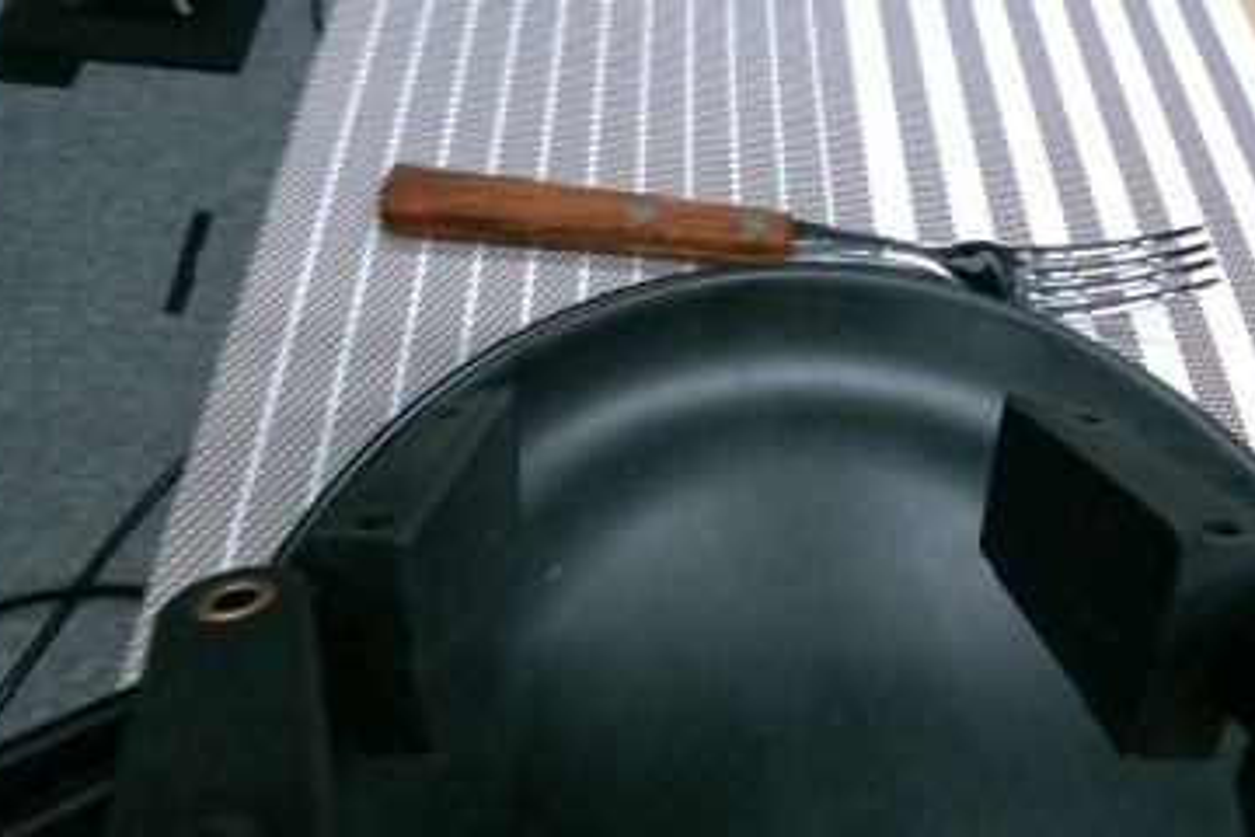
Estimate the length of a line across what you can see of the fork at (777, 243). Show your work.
Actual span ≈ 22.1 cm
Endpoints: (380, 212), (1214, 279)
Span in pixels = sqrt((1214 - 380)^2 + (279 - 212)^2) = 837 px
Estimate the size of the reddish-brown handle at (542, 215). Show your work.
Actual span ≈ 9.8 cm
Endpoints: (381, 196), (793, 246)
Span in pixels = sqrt((793 - 381)^2 + (246 - 196)^2) = 415 px
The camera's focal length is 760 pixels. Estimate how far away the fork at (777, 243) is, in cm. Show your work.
Distance = focal length * actual span / span in pixels = 760 * 22.1 / 837 = 20.1 cm
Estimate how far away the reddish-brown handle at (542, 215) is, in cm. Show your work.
Distance = focal length * actual span / span in pixels = 760 * 9.8 / 415 = 17.9 cm
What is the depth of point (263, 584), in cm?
6.7
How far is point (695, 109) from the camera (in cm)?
21.3
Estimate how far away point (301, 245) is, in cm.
17.9
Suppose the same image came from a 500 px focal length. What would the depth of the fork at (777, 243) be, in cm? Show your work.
Distance = focal length * actual span / span in pixels = 500 * 22.1 / 837 = 13.2 cm
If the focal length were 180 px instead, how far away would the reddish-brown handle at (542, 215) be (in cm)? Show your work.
Distance = focal length * actual span / span in pixels = 180 * 9.8 / 415 = 4.3 cm
